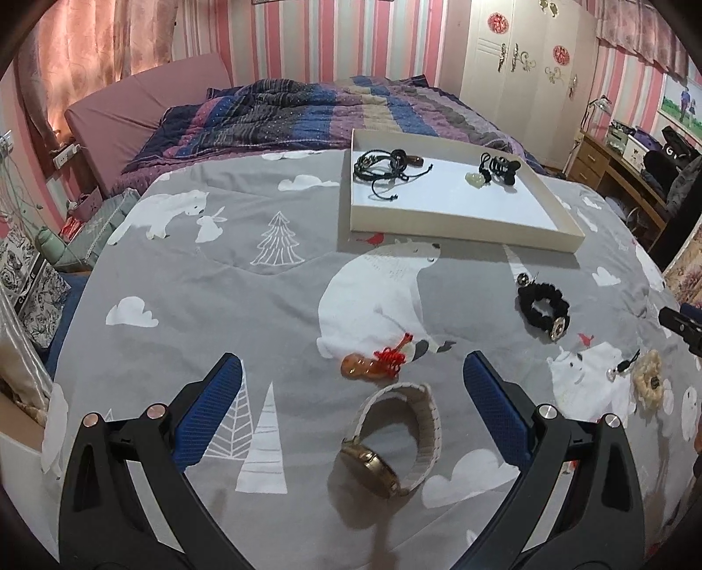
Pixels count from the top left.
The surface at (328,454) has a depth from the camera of 15.0 centimeters.
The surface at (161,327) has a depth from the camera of 19.7 centimeters.
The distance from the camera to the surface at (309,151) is 41.0 centimeters.
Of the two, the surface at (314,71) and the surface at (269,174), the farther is the surface at (314,71).
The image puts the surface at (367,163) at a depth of 36.8 centimeters.
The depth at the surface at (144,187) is 92.3 centimeters.
